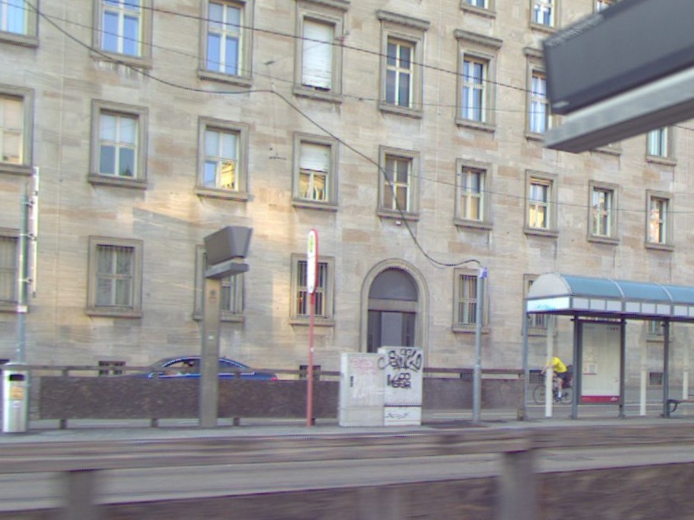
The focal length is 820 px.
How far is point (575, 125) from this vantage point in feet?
16.2

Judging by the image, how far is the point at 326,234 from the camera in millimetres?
30576

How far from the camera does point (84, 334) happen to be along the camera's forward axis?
27144 millimetres

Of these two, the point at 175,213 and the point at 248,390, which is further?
the point at 175,213

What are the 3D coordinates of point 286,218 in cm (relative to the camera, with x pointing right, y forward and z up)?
(-210, 3004, 137)

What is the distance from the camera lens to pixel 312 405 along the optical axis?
50.5 feet

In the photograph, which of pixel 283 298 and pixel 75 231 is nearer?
pixel 75 231

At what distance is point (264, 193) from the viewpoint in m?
29.8

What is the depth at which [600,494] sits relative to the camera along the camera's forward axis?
8.58 m

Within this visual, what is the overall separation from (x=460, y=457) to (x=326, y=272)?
19.0m

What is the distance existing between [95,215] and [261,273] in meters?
5.67

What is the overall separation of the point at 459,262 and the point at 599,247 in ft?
23.9

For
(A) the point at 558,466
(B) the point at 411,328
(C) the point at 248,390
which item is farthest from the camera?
(B) the point at 411,328

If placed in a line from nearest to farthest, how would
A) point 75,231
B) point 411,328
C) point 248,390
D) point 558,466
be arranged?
point 558,466 → point 248,390 → point 75,231 → point 411,328

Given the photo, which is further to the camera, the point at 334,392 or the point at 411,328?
the point at 411,328

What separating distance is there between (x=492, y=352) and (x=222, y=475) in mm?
24442

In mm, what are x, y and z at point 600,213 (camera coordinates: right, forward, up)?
(11412, 36276, 2042)

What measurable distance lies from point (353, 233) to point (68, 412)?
59.5 feet

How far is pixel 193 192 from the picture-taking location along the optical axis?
2884 cm

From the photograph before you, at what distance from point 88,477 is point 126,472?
56cm

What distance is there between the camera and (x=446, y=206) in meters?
32.6

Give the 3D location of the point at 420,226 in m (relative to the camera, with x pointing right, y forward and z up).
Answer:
(2.91, 32.10, 1.24)

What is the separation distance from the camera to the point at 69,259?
27189 millimetres
